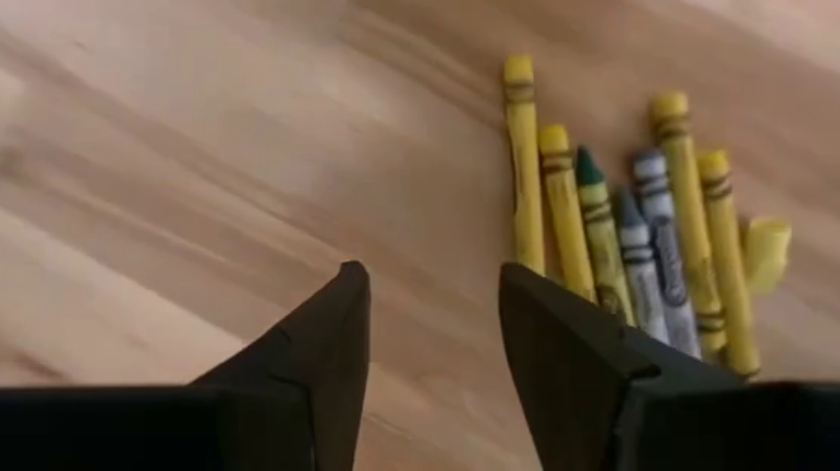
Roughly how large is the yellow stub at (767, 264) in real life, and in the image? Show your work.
Real size ≈ 2.4 cm
Endpoints: (767, 218), (767, 293)
Size in the image = 293 − 218 = 75 px
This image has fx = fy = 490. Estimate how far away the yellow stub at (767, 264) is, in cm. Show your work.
Distance from the camera = focal length × real size / size in the image = 490 × 2.4 / 75 = 15.7 cm
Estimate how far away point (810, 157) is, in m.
0.15
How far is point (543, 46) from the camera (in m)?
0.15
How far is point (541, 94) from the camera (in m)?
0.15
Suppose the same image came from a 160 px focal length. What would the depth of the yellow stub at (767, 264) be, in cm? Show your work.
Distance from the camera = focal length × real size / size in the image = 160 × 2.4 / 75 = 5.1 cm
